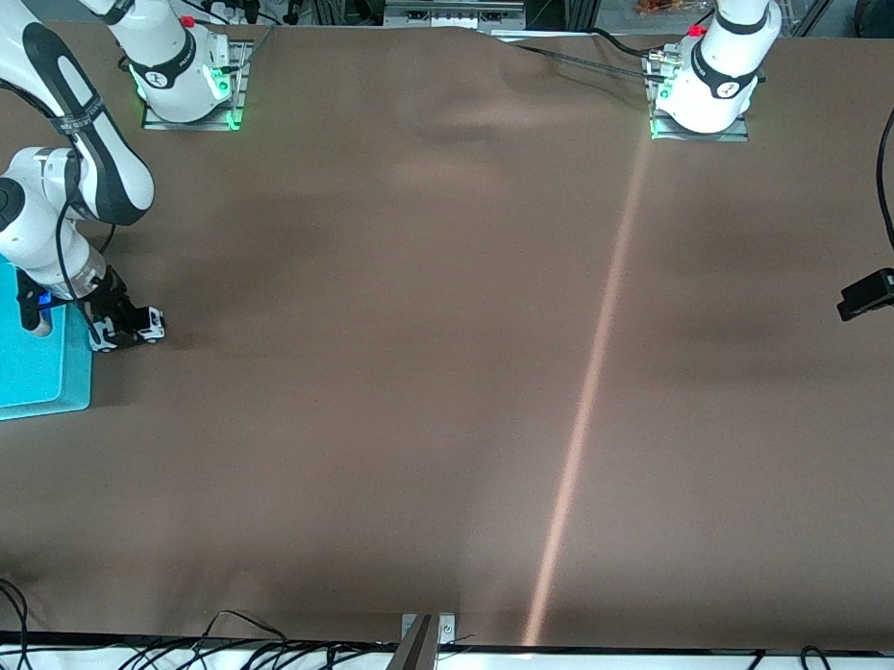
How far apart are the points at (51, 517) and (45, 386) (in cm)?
22.3
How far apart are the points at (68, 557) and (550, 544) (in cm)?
76.3
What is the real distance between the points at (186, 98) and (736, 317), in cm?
110.9
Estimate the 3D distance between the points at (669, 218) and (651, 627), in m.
0.716
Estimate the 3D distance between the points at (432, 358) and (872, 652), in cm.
81.8
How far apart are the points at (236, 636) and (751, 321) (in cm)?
100.7
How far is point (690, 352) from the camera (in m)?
1.101
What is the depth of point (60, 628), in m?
0.959
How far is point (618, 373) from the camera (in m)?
1.089
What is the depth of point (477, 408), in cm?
106.8
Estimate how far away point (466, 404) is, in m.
1.069
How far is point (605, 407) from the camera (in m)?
1.069
